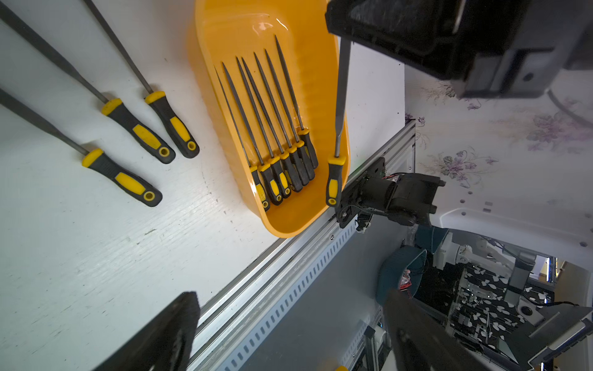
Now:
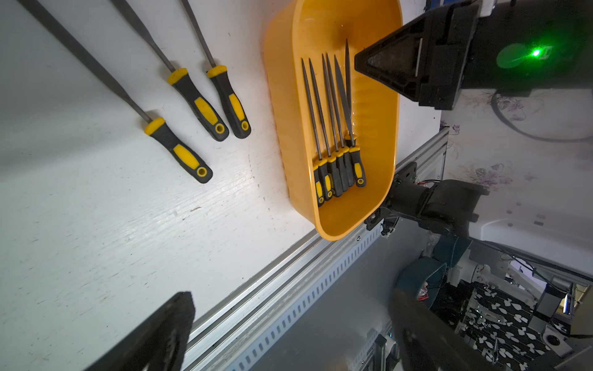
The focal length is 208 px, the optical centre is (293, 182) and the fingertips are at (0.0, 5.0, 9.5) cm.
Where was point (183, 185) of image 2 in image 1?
[133, 210]
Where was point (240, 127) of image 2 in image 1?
[186, 147]
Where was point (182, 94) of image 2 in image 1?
[120, 123]
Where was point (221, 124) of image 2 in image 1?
[165, 147]
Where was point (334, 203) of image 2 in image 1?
[295, 200]
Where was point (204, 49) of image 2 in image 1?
[138, 77]
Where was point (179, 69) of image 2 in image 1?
[113, 100]
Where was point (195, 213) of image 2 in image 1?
[150, 236]
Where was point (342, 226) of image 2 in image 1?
[300, 222]
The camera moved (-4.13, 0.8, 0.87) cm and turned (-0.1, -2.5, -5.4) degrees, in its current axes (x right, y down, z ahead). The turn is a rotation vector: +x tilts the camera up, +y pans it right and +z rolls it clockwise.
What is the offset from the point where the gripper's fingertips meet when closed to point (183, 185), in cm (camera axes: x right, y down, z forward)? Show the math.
Same point in image 1: (133, 210)
Lens distortion: small
With the camera's turn undone = (133, 210) rotated by (0.1, 2.5, 5.4) degrees = (145, 194)
Parallax in x = 145 - 183 = -38 px
Pixels from centre = 145 - 293 = -148 px
Depth = (focal length × move right - pixels from centre × move ahead) / parallax = (208 × (-4.13) - (-148) × 0.87) / (-38) = (-859.04 - (-128.76)) / (-38) = -730.28 / (-38) = 19.2 cm
Right of the camera = (x - centre x) × depth / focal length = (183 - 293) × 19.2 / 208 = -10.2 cm
Down from the camera = (y - centre y) × depth / focal length = (185 - 182) × 19.2 / 208 = 0.3 cm
From the fingertips = (right, down, depth) - fingertips = (-10.2, 0.3, 19.2) - (0.0, 5.0, 9.5) = (-10.2, -4.7, 9.7) cm
Between the fingers? no
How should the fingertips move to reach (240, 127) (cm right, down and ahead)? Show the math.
Same point in image 1: (186, 147)
Lens distortion: small
With the camera's turn undone = (186, 147) rotated by (0.1, 2.5, 5.4) degrees = (201, 138)
Parallax in x = 201 - 240 = -39 px
Pixels from centre = 201 - 293 = -92 px
Depth = (focal length × move right - pixels from centre × move ahead) / parallax = (208 × (-4.13) - (-92) × 0.87) / (-39) = (-859.04 - (-80.04)) / (-39) = -779 / (-39) = 20.0 cm
Right of the camera ≈ -5.1 cm
Down from the camera ≈ -5.0 cm
From the fingertips = (right, down, depth) - fingertips = (-5.1, -5.0, 20.0) - (0.0, 5.0, 9.5) = (-5.1, -10.0, 10.5) cm
Between the fingers? no
